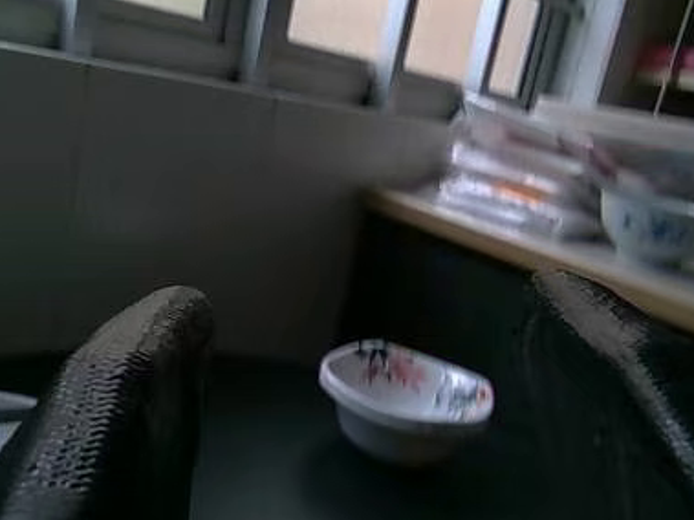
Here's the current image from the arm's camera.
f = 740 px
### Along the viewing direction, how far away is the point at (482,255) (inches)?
around 29.1 inches

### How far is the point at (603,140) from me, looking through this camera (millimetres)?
around 853 millimetres

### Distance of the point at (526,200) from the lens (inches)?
around 31.5 inches

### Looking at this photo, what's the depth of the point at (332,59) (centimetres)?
around 87.7 centimetres

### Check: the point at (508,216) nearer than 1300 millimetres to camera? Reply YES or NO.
YES

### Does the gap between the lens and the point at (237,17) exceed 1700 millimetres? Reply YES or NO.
NO

